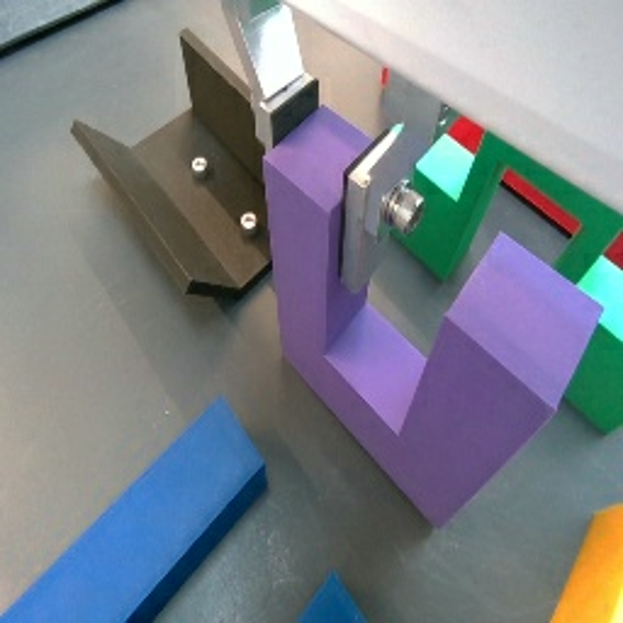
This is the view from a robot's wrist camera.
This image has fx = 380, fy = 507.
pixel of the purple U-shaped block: [414, 354]
